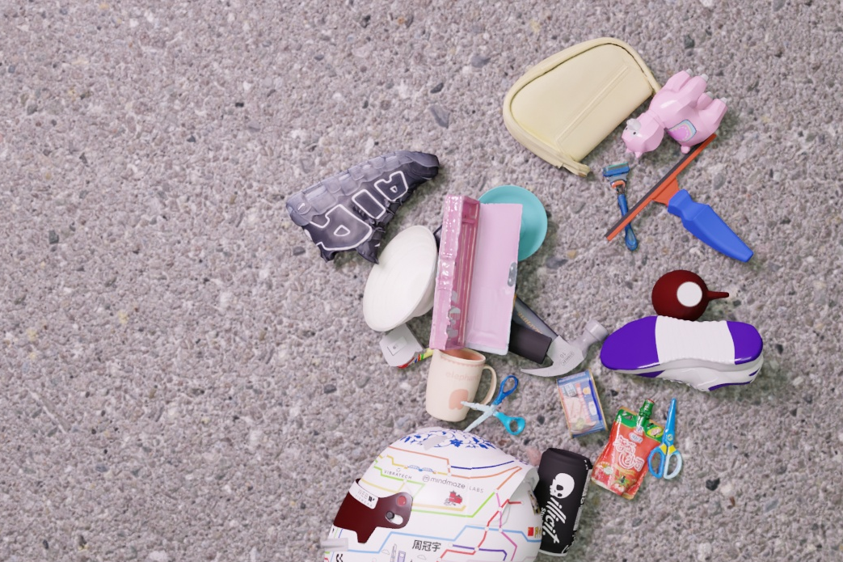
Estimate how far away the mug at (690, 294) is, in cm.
113.6
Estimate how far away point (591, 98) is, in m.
1.13
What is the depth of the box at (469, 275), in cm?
110.5
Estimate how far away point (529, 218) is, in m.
1.16
